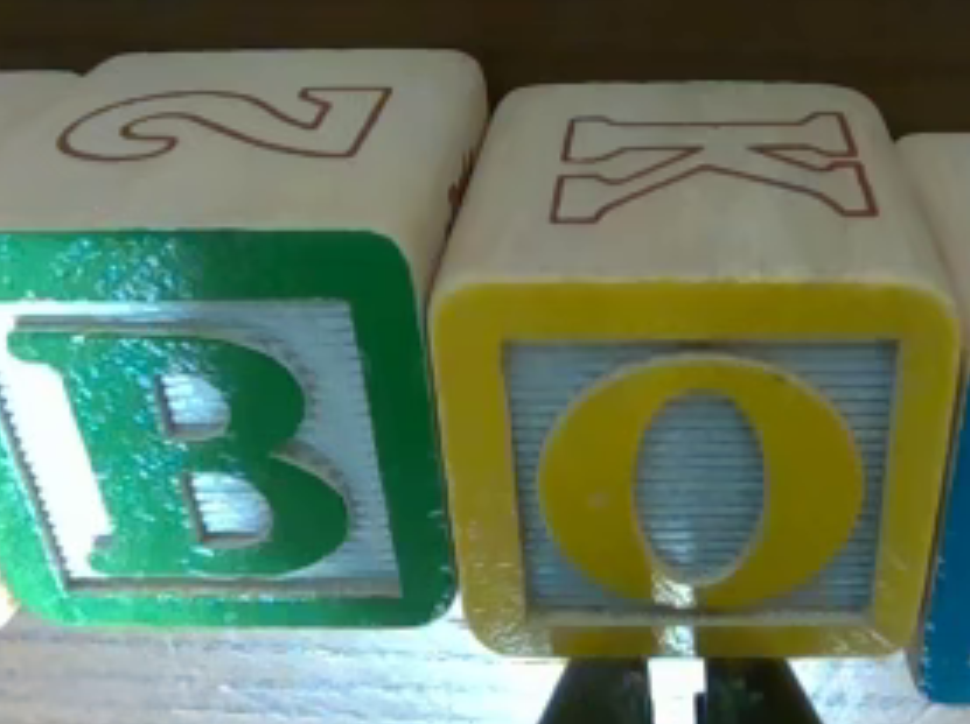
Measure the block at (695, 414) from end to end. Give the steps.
Real size ≈ 4.0 cm
Endpoints: (695, 85), (695, 652)
Apparent size = 652 - 85 = 567 px
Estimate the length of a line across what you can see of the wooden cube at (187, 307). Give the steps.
Real size ≈ 4.1 cm
Endpoints: (187, 54), (187, 624)
Apparent size = 624 - 54 = 570 px
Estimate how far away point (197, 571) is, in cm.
7.3
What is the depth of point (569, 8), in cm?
8.6
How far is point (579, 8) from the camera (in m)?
0.086
